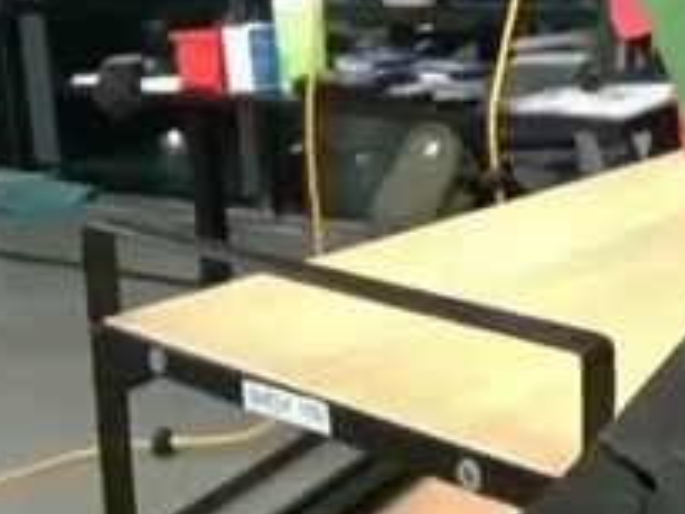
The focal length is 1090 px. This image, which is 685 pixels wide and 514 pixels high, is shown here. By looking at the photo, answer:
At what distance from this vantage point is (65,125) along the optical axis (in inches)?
189.04

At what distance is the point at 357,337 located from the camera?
1.170 ft

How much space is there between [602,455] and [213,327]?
307 mm

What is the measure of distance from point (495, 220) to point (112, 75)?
236.8 centimetres

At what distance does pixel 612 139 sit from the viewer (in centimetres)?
195.3

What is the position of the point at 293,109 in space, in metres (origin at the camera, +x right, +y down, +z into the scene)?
(-0.094, -0.324, 2.460)

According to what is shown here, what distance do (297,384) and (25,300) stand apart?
3902 mm

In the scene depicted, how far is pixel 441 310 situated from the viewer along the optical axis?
0.274 meters

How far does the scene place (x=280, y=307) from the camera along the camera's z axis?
1.284ft

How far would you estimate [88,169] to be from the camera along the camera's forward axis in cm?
481.0

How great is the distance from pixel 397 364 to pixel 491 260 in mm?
118

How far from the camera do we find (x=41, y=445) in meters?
2.961

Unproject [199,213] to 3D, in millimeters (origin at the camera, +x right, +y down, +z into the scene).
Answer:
(-379, -130, 3296)

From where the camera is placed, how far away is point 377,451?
0.298 m

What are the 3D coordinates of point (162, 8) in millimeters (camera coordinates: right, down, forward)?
(-651, -950, 4382)

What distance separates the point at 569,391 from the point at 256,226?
3660mm

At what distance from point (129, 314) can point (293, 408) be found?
94 millimetres

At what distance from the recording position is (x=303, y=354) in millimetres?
346
